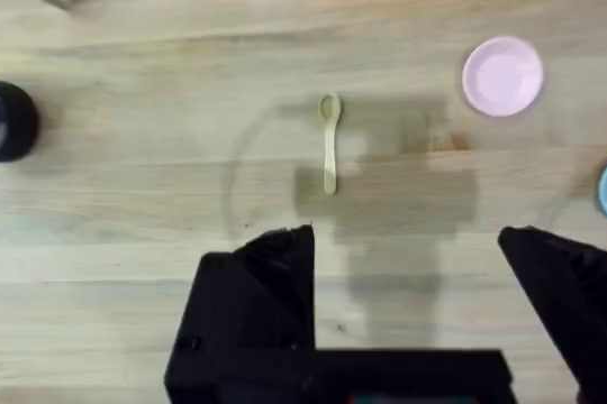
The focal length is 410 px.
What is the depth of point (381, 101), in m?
0.443
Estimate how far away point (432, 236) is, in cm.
45.6
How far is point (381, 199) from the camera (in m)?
0.456
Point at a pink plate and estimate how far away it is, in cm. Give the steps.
Location: (504, 65)
Opposite edges: (463, 76), (543, 76)
Span in the image = 543 - 463 = 80 px
Actual span ≈ 7.9 cm
Depth = focal length × actual span / span in the image = 410 × 7.9 / 80 = 40.5 cm
